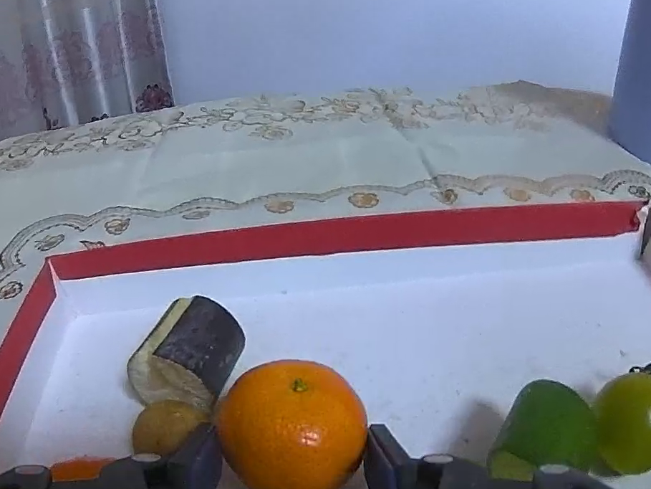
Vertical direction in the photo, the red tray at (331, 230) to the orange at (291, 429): down.
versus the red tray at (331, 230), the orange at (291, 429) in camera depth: closer
